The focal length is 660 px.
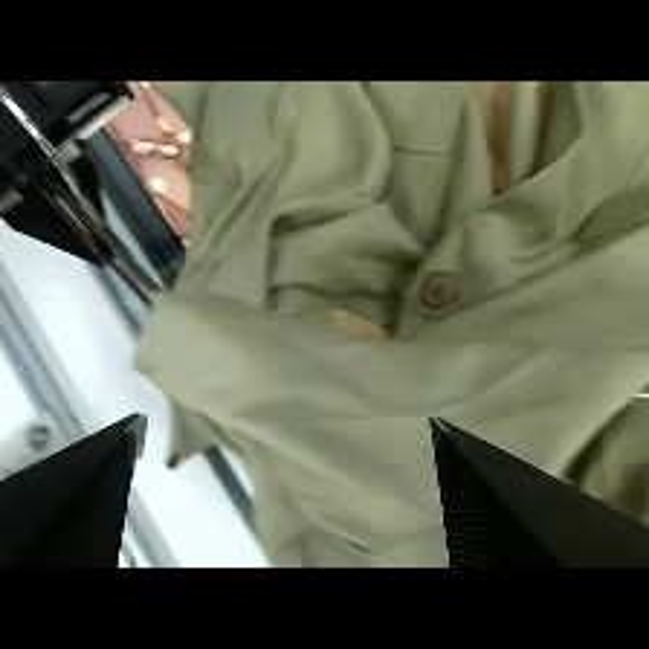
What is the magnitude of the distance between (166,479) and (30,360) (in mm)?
162

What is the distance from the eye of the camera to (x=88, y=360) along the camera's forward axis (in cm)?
55.9

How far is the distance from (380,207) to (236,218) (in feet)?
0.36

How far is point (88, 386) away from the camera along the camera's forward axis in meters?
0.56

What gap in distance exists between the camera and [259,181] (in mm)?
518

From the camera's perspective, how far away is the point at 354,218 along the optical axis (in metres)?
0.49

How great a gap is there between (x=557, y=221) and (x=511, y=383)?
0.389 ft

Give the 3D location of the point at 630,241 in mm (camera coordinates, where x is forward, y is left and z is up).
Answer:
(432, -225, 77)

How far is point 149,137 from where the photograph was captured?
55.2cm

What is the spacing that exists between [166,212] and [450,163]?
0.740 feet

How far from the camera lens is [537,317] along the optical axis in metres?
0.45

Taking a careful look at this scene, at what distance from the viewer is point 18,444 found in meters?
0.57

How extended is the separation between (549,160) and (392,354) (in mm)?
181

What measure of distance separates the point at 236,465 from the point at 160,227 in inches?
7.98

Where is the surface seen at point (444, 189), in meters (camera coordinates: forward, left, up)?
(0.484, -0.118, 0.124)

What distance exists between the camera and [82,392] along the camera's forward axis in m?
0.56

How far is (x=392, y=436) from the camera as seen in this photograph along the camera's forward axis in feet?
1.40

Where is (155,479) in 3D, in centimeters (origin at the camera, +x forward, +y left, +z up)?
(53.6, 10.3, -9.6)
